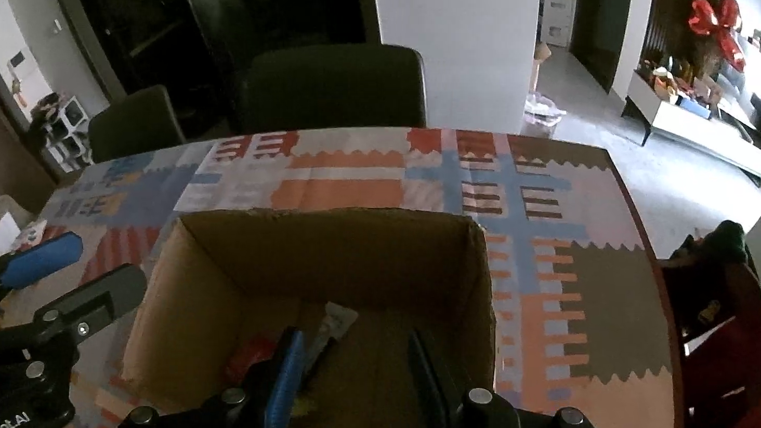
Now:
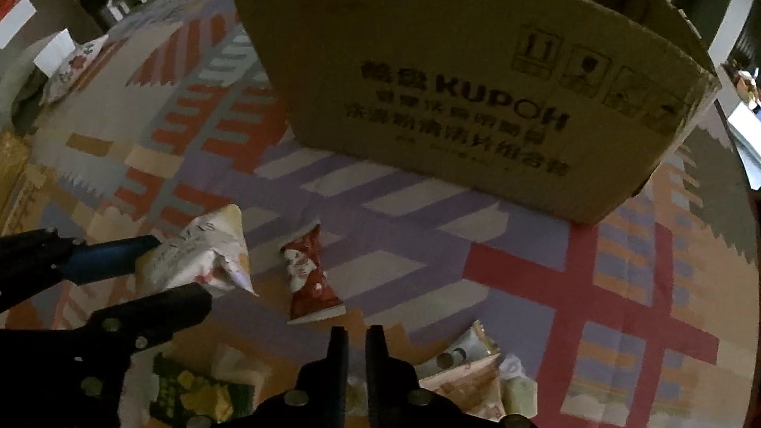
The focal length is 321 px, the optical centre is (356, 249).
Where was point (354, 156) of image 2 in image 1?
hidden
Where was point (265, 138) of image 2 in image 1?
hidden
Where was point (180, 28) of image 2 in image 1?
[104, 237]
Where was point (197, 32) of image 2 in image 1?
[118, 247]
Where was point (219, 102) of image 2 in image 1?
hidden
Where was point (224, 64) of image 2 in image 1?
hidden
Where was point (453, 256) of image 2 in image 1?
out of view
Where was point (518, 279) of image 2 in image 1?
out of view
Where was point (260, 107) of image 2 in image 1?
hidden
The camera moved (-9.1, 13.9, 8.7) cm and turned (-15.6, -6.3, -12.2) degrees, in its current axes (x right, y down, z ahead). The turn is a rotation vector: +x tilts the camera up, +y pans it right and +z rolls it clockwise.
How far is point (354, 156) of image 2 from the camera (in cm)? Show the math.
Same point in image 1: hidden, so can't triangulate
Estimated depth ≈ 23.2 cm
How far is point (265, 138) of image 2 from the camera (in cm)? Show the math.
Same point in image 1: hidden, so can't triangulate
Estimated depth ≈ 25.3 cm
